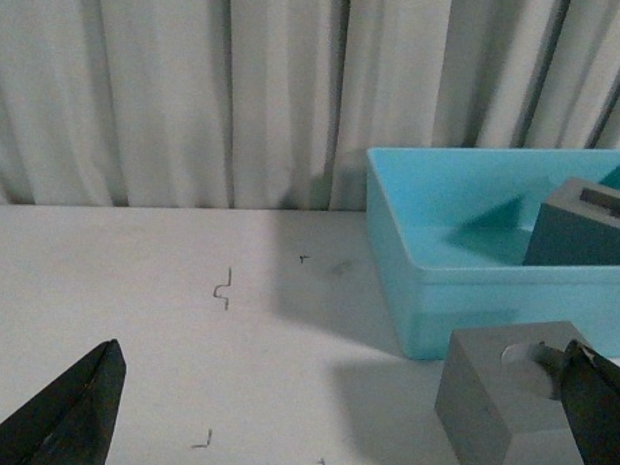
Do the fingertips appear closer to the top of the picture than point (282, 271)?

no

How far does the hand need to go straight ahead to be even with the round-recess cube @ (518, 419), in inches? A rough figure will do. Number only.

5

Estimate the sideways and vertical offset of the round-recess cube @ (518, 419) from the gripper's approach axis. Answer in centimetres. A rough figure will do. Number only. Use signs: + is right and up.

13, -18

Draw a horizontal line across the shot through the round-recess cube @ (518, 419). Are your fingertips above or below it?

above

